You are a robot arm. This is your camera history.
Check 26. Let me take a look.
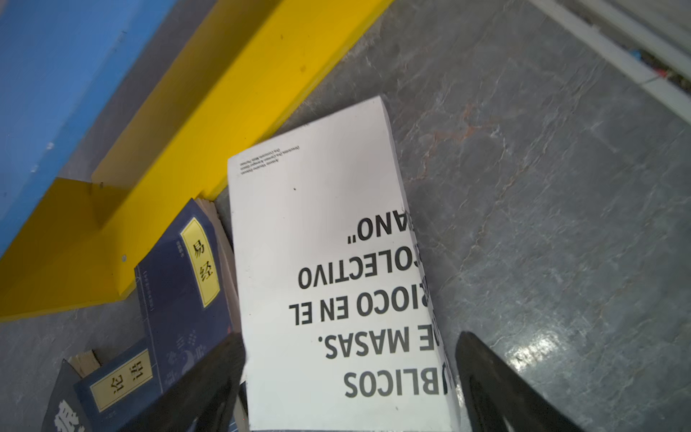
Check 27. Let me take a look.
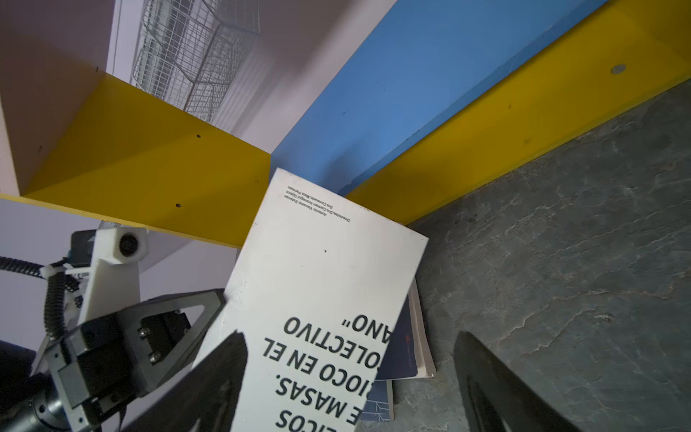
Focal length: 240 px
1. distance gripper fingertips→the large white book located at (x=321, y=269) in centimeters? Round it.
I'd put it at 13cm.
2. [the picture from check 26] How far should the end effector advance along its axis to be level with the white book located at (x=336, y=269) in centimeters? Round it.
It's 9cm.
